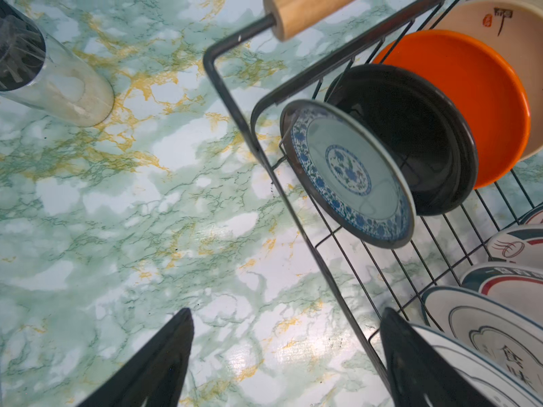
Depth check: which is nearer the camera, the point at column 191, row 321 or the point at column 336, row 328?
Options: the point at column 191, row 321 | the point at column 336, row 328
the point at column 191, row 321
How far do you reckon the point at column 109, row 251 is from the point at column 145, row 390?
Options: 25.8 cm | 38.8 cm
25.8 cm
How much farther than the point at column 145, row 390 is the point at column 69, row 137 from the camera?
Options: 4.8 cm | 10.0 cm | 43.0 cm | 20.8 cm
20.8 cm
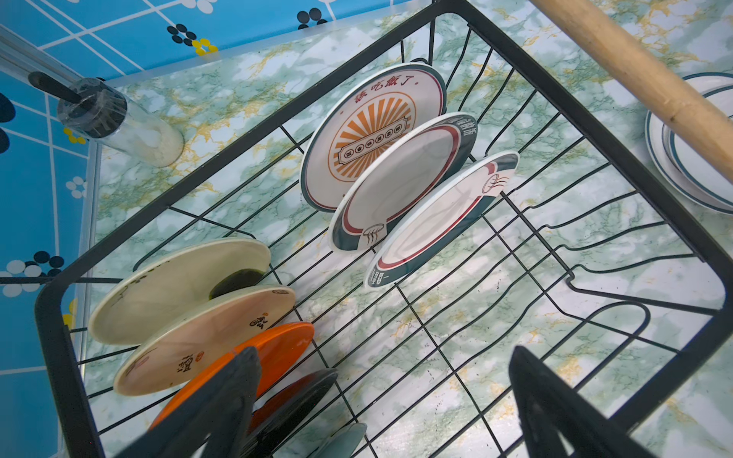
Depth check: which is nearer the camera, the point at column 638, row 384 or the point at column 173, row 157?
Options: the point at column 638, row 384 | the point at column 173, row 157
the point at column 638, row 384
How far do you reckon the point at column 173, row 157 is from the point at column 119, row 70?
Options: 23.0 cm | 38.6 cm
23.0 cm
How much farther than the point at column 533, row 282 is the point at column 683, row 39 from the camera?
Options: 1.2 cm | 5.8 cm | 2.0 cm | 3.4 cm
5.8 cm
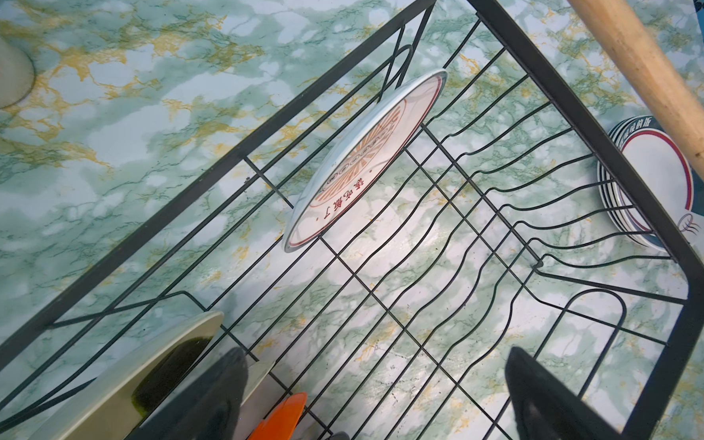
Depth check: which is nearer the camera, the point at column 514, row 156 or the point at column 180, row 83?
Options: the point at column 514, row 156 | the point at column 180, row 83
the point at column 180, row 83
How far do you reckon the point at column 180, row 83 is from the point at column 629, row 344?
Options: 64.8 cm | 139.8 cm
64.8 cm
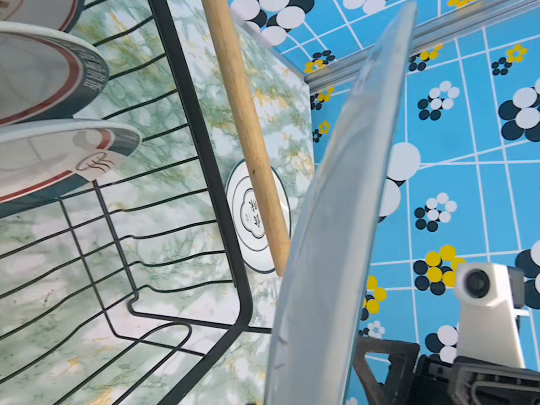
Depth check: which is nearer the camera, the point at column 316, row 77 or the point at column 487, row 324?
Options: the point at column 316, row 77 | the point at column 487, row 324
the point at column 487, row 324
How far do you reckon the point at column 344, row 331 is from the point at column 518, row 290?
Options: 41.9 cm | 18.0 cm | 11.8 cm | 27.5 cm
27.5 cm
